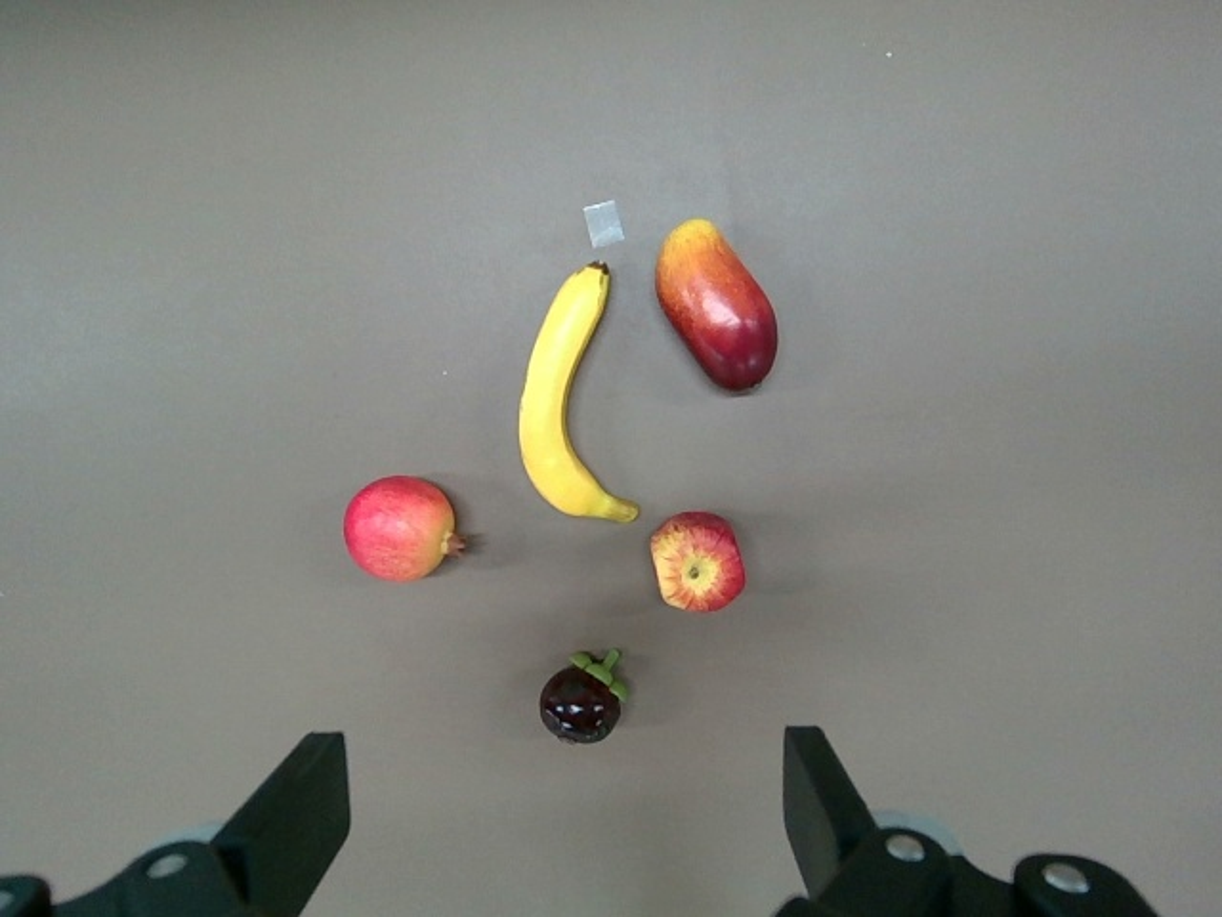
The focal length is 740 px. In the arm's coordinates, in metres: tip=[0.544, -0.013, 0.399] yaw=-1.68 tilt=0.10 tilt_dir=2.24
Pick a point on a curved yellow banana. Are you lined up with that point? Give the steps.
Curved yellow banana: at (558, 472)
Where the gripper would land: (643, 462)
Offset right in the image ≈ -0.061 m
Offset up in the image ≈ -0.002 m
Image right, in the arm's axes = (cos(yaw), sin(yaw)) = (cos(-1.68), sin(-1.68)) = (-0.109, -0.994)
Image up, in the arm's axes = (-sin(yaw), cos(yaw)) = (0.994, -0.109)
Move = offset right × image right + offset up × image up = -0.061 × (-0.109, -0.994) + (-0.002) × (0.994, -0.109) = (0.005, 0.061) m
Goal = tip + move = (0.544, -0.013) + (0.005, 0.061) = (0.549, 0.048) m
Distance to move = √(0.005² + 0.061²) = 0.061 m
Lined up (within 0.02 m)? 0.061 ≥ 0.02, so no
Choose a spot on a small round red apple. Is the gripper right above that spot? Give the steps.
Small round red apple: at (694, 545)
Where the gripper would land: (643, 462)
Offset right in the image ≈ 0.036 m
Offset up in the image ≈ -0.048 m
Image right, in the arm's axes = (cos(yaw), sin(yaw)) = (cos(-1.68), sin(-1.68)) = (-0.109, -0.994)
Image up, in the arm's axes = (-sin(yaw), cos(yaw)) = (0.994, -0.109)
Move = offset right × image right + offset up × image up = 0.036 × (-0.109, -0.994) + (-0.048) × (0.994, -0.109) = (-0.052, -0.031) m
Goal = tip + move = (0.544, -0.013) + (-0.052, -0.031) = (0.492, -0.044) m
Distance to move = √((-0.052)² + (-0.031)²) = 0.061 m
Lined up (within 0.02 m)? 0.061 ≥ 0.02, so no
